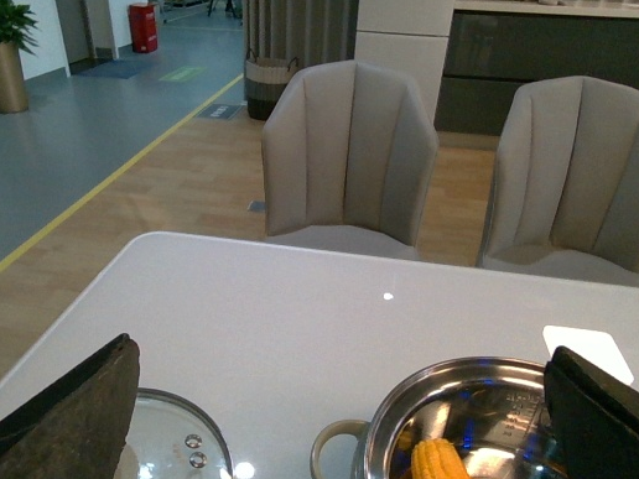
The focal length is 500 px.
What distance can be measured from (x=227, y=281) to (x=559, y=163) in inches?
40.28

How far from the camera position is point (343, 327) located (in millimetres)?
677

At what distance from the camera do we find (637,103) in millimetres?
1309

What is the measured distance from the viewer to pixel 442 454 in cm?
36.8

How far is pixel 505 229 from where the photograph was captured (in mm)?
1399

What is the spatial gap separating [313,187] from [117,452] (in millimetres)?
1426

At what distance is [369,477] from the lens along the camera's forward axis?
0.325 meters

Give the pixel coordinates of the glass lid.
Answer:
[178,468]

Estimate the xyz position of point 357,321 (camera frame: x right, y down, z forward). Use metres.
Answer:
(0.052, 0.114, 0.689)

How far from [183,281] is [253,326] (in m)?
0.153

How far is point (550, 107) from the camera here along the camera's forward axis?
1323 millimetres

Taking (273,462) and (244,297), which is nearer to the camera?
(273,462)

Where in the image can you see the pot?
(389, 414)

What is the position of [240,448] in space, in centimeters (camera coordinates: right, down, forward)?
(-8.1, 21.4, 49.6)

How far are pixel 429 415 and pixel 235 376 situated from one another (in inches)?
10.56

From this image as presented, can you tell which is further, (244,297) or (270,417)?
(244,297)

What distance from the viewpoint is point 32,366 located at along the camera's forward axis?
0.575 meters

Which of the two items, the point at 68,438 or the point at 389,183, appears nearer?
the point at 68,438

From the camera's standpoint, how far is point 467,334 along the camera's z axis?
0.676 m
